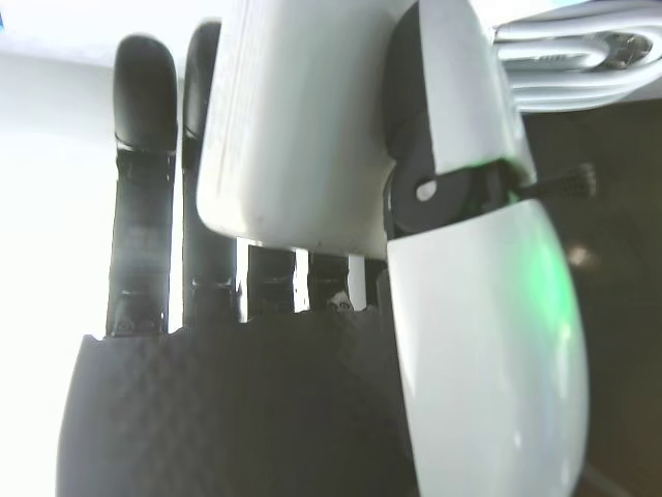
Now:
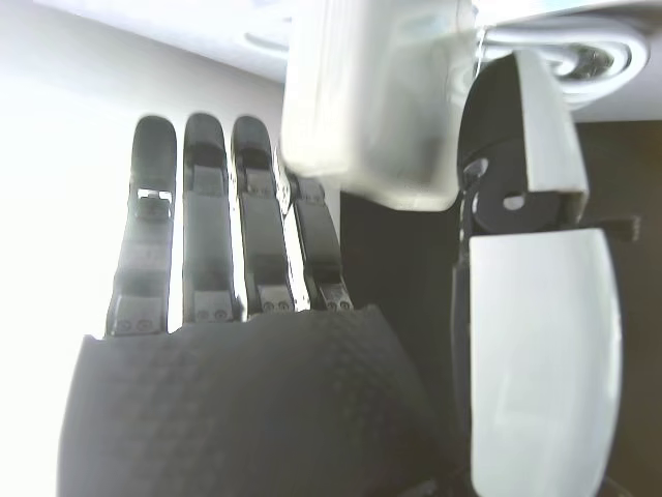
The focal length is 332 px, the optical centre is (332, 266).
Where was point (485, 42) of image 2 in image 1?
[497, 41]
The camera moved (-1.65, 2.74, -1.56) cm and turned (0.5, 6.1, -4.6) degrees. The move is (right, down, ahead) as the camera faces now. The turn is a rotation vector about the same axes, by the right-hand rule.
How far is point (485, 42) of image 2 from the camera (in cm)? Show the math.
Match in image 1: (497, 41)
Lens distortion: too large to triangulate
Estimated depth ≈ 21.0 cm
